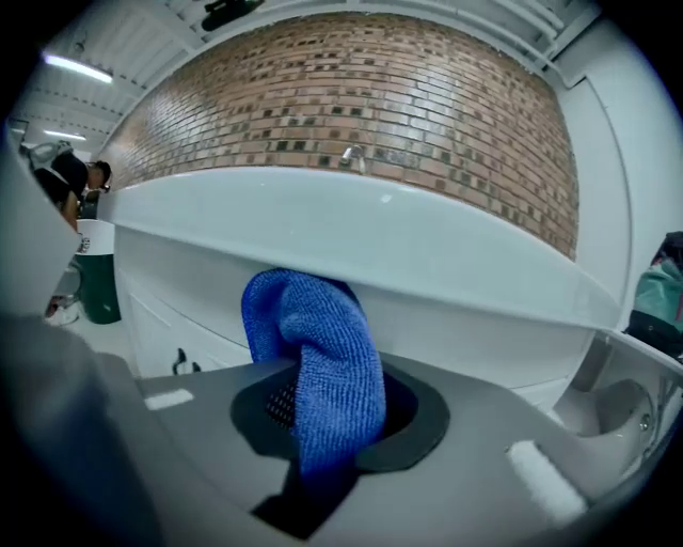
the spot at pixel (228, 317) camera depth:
134 millimeters
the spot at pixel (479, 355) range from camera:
112 millimeters
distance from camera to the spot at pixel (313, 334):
78 millimeters
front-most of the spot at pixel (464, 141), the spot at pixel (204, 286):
The spot at pixel (204, 286)
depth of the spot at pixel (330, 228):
69 millimeters
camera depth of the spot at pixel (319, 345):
77 millimeters
